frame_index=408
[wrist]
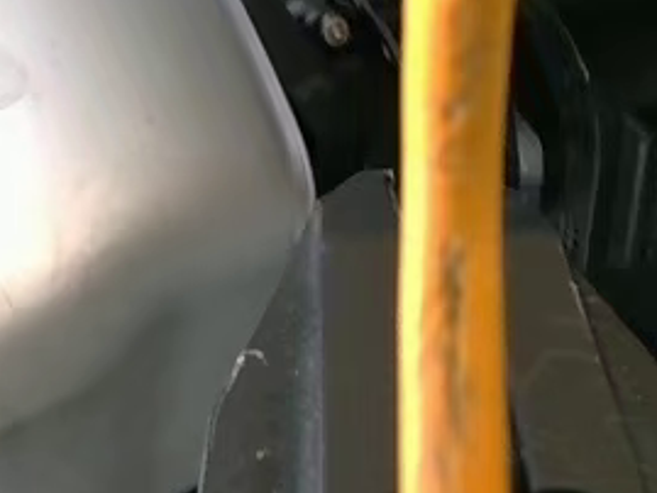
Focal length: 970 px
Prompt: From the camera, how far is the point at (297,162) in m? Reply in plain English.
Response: 0.197 m.

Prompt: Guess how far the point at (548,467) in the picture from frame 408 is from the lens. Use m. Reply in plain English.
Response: It's roughly 0.064 m from the lens.

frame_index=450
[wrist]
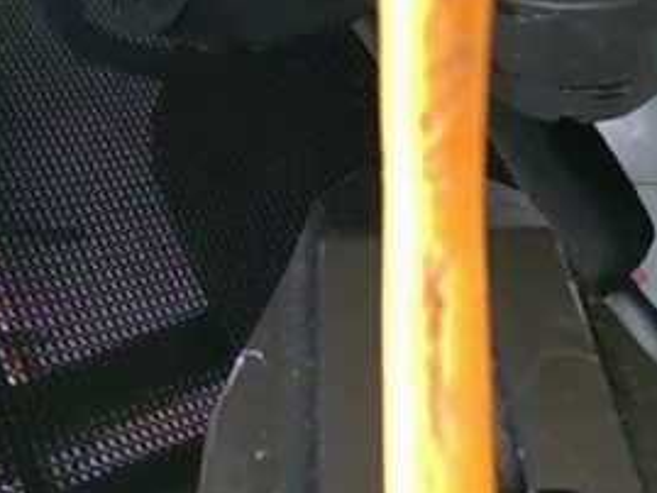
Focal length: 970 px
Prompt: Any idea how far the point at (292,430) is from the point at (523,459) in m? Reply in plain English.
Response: Close to 0.016 m.

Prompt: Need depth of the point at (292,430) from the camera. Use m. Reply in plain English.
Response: Roughly 0.068 m.

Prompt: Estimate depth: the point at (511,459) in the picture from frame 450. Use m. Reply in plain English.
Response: Depth: 0.067 m.

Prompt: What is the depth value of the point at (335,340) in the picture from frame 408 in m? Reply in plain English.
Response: About 0.069 m.

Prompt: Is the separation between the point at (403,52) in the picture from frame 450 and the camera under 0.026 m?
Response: No.

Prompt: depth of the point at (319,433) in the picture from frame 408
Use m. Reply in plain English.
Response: Estimated at 0.065 m.

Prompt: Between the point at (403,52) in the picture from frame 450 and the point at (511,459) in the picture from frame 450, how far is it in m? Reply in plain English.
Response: ~0.029 m

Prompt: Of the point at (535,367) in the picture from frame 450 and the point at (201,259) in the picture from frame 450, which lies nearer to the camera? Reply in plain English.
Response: The point at (535,367) in the picture from frame 450 is the nearer one.

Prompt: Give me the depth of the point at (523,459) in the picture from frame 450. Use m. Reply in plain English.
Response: Depth: 0.066 m.

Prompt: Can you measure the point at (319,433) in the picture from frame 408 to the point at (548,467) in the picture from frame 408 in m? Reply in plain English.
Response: approx 0.015 m

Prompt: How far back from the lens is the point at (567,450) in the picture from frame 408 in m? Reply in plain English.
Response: Depth: 0.065 m.

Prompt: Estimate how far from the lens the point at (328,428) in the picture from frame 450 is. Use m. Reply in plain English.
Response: 0.066 m, roughly.

